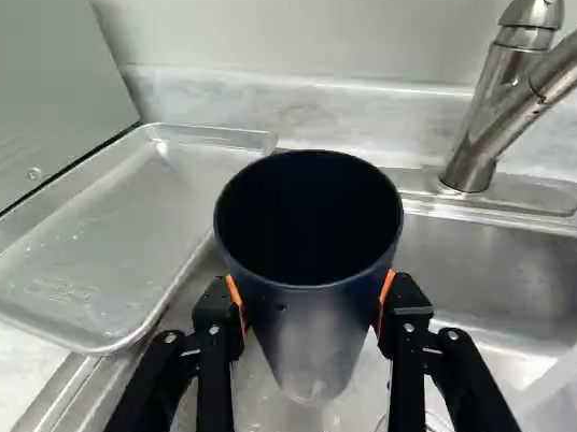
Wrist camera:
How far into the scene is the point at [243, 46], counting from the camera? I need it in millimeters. 354 mm
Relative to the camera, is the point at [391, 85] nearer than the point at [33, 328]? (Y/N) N
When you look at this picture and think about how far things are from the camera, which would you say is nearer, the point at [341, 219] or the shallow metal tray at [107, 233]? The point at [341, 219]
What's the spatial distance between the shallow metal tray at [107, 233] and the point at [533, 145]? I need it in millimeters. 510 mm
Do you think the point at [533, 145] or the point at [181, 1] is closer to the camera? The point at [533, 145]
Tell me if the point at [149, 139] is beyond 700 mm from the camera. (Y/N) N
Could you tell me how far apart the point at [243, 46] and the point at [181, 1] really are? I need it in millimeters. 94 mm
